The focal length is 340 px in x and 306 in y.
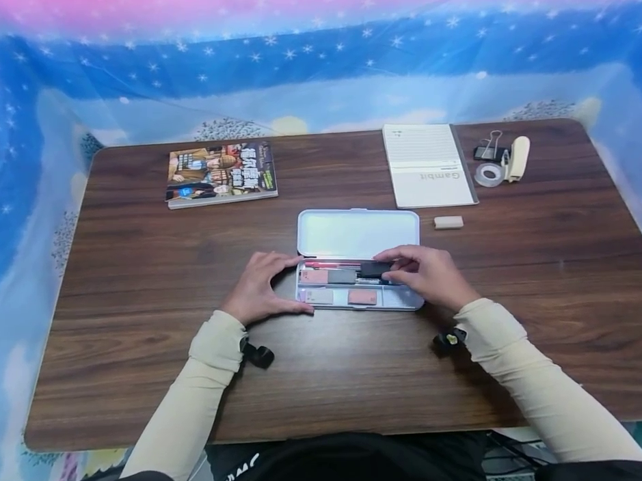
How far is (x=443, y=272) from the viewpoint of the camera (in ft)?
1.55

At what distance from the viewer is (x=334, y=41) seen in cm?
54.8

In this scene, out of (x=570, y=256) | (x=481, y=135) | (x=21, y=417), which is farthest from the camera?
(x=481, y=135)

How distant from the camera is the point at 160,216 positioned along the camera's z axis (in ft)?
2.00

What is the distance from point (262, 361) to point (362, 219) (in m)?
0.30

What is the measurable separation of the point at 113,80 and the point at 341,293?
53.8cm

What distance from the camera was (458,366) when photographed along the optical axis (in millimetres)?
523

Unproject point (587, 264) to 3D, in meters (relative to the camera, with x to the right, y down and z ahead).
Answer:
(0.449, 0.046, 0.608)

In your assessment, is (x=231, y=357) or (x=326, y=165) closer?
(x=231, y=357)

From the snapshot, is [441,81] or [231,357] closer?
[231,357]

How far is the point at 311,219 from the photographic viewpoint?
0.57 metres

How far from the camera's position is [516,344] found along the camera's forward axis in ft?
1.40

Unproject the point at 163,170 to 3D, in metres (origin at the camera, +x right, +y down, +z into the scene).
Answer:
(-0.310, -0.151, 0.655)

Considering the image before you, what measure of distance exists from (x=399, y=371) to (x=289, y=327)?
179 millimetres

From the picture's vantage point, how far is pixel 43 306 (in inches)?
19.62

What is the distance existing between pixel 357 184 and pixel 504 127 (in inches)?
14.18

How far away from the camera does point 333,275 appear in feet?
1.83

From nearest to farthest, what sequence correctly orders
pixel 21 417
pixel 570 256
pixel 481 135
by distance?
1. pixel 21 417
2. pixel 570 256
3. pixel 481 135

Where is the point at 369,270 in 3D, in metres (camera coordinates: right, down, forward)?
(0.077, 0.054, 0.556)

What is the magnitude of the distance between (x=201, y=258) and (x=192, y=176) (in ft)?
0.61

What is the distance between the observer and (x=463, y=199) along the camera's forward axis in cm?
64.4

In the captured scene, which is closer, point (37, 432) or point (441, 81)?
point (37, 432)

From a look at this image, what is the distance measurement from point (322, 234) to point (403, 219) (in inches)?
5.49
